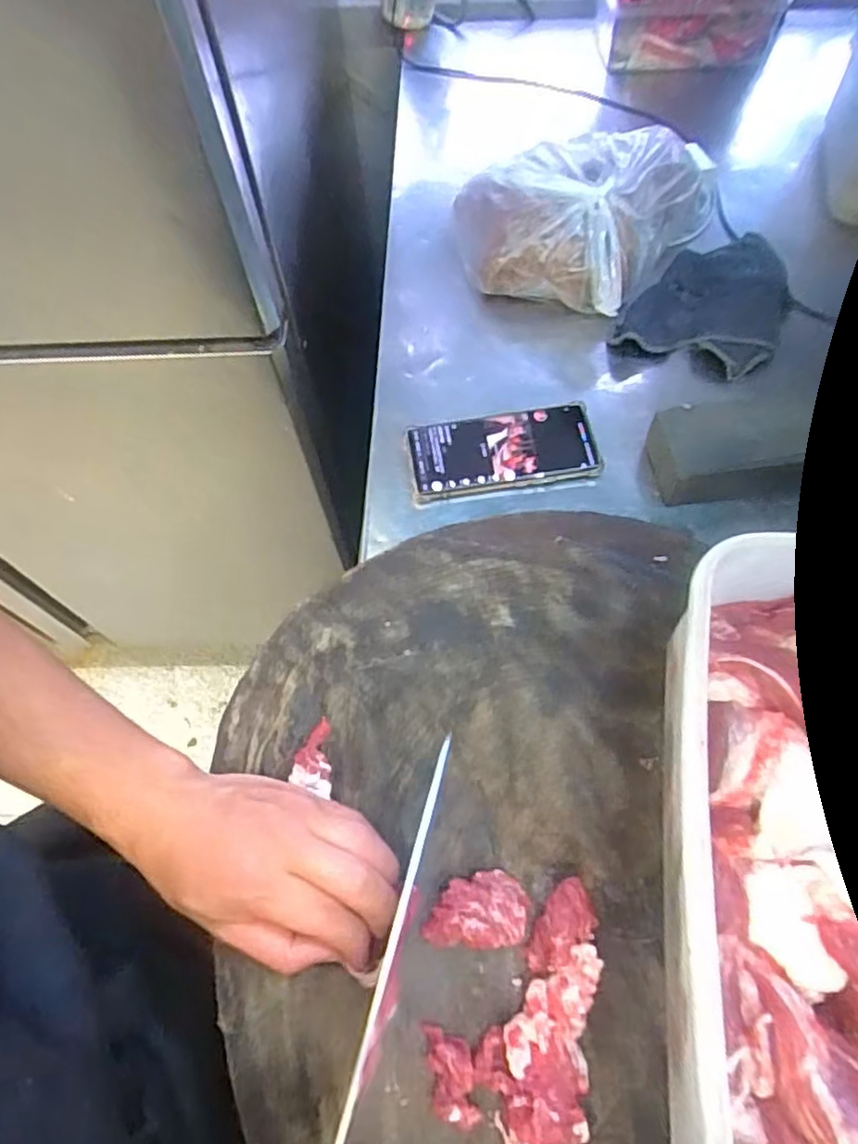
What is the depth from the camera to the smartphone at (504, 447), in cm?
58.0
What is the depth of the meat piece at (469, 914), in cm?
34.8
